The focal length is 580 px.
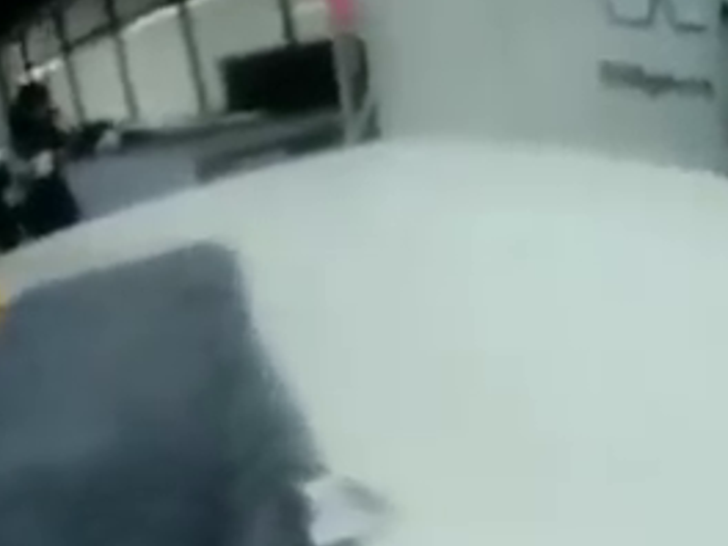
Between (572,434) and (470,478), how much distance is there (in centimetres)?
5.3

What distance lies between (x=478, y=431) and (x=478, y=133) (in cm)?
281.8

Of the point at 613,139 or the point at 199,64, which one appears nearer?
the point at 613,139

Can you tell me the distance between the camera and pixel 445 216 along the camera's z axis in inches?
22.70

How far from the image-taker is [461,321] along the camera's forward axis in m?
0.332

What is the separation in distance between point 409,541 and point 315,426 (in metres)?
0.078

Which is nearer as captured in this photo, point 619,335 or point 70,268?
point 619,335

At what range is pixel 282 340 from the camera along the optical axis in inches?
12.65

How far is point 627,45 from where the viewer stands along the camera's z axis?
2364 millimetres

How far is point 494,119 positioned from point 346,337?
8.911ft

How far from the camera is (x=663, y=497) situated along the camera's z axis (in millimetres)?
183

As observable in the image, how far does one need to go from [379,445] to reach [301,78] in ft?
11.573

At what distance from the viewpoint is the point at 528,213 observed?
22.85 inches

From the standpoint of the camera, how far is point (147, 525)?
0.441 ft

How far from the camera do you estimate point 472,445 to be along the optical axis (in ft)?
0.717

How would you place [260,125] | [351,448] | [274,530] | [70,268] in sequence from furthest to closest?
[260,125]
[70,268]
[351,448]
[274,530]

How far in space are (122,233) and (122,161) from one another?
1.964 meters

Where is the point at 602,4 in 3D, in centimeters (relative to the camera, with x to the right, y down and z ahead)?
(116.2, -127.3, 235.3)

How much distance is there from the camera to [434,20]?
2.750 meters

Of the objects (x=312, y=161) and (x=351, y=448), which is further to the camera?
(x=312, y=161)

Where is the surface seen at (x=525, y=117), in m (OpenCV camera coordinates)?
(0.813, -0.779, 2.742)

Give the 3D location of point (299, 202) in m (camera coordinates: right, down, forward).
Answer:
(-0.074, -0.084, 0.698)

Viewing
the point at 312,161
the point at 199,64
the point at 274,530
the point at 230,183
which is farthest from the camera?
the point at 199,64
